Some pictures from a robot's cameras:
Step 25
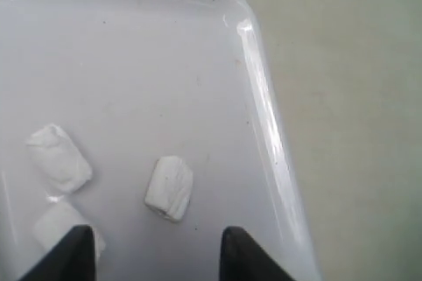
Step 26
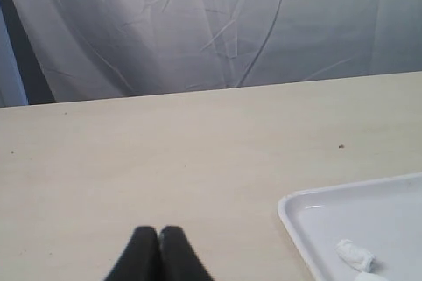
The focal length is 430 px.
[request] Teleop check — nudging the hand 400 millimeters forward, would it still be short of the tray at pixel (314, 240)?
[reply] No.
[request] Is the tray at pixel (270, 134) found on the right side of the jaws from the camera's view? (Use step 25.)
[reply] Yes.
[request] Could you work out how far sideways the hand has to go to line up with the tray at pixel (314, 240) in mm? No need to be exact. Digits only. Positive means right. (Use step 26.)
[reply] 134
